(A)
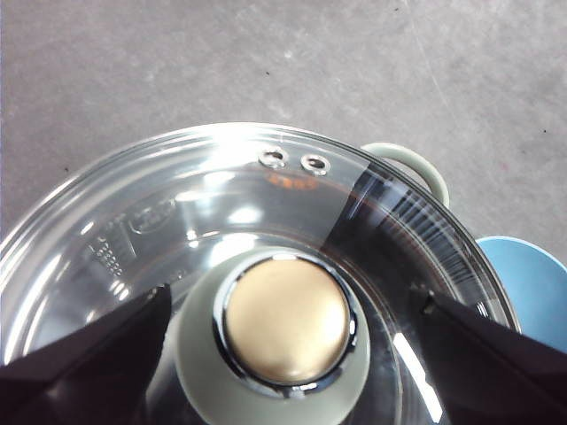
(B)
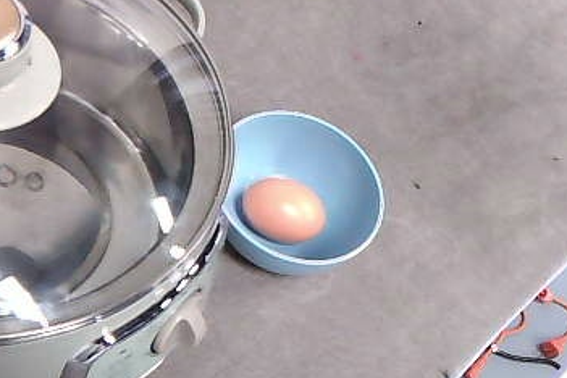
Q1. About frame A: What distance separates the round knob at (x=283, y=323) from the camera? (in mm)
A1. 129 mm

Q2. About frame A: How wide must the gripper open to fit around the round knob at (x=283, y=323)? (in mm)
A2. 40 mm

